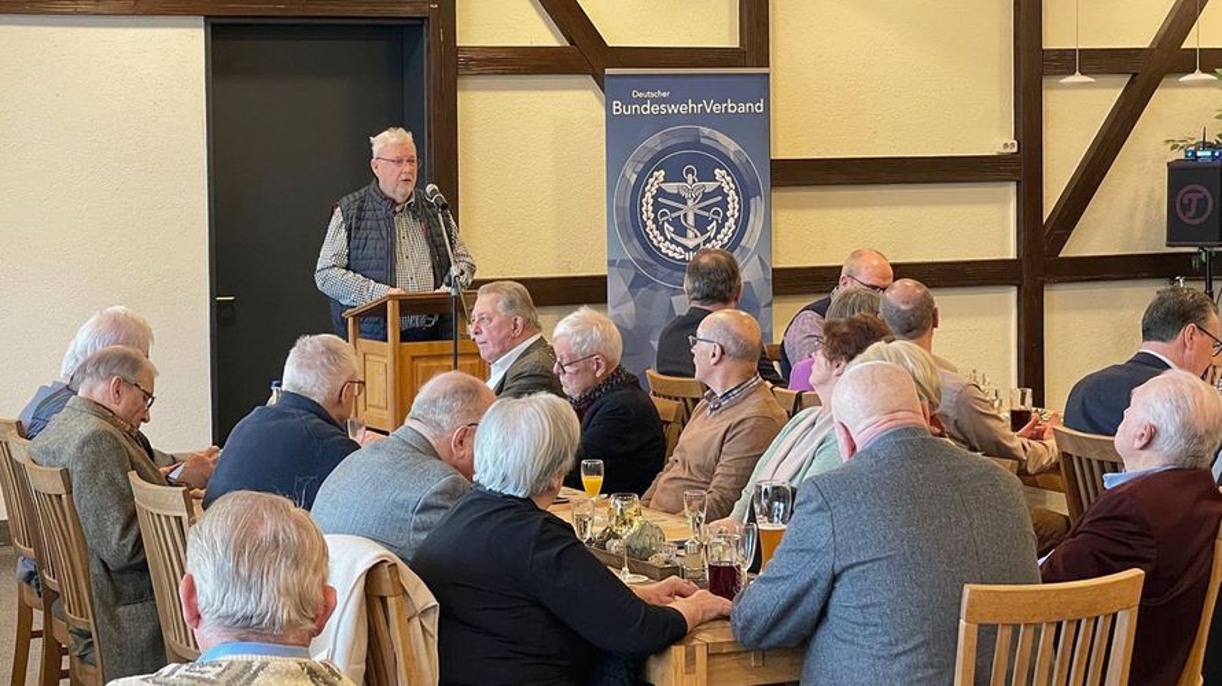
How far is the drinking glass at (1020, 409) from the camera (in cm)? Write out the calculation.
Opposite edges: (1019, 387), (1019, 431)
True size ≈ 16.5 cm
Size in pixels = 431 - 387 = 44 px
Focal length ≈ 1680 px
Depth = focal length · true size / size in pixels = 1680 · 16.5 / 44 = 630.0 cm
